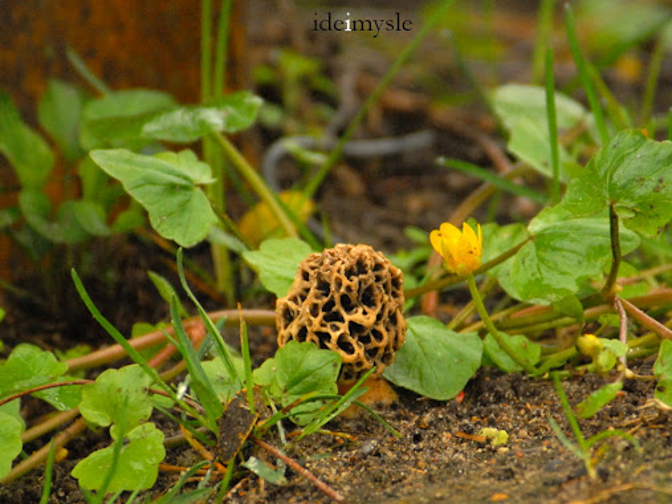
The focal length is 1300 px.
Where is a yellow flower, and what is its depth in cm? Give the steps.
Pixel: (459, 247)
Edges: (440, 228), (477, 267)
Span in the image = sqrt((477 - 440)^2 + (267 - 228)^2) = 54 px
Physical span ≈ 1.7 cm
Depth = focal length * physical span / span in the image = 1300 * 1.7 / 54 = 40.9 cm
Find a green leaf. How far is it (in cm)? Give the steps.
Pixel: (560, 256)
Edges: (503, 285), (630, 231)
Span in the image = sqrt((630 - 503)^2 + (285 - 231)^2) = 138 px
Physical span ≈ 4.4 cm
Depth = focal length * physical span / span in the image = 1300 * 4.4 / 138 = 41.4 cm
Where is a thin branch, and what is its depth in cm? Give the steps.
Pixel: (298, 468)
Edges: (252, 435), (343, 500)
Span in the image = sqrt((343 - 252)^2 + (500 - 435)^2) = 112 px
Physical span ≈ 3.3 cm
Depth = focal length * physical span / span in the image = 1300 * 3.3 / 112 = 38.3 cm
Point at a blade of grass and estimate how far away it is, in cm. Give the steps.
Pixel: (552, 125)
Edges: (548, 47), (556, 204)
Span in the image = sqrt((556 - 548)^2 + (204 - 47)^2) = 157 px
Physical span ≈ 5.7 cm
Depth = focal length * physical span / span in the image = 1300 * 5.7 / 157 = 47.2 cm
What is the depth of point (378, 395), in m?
0.436
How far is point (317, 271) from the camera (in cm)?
41.8
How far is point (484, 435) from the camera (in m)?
0.407
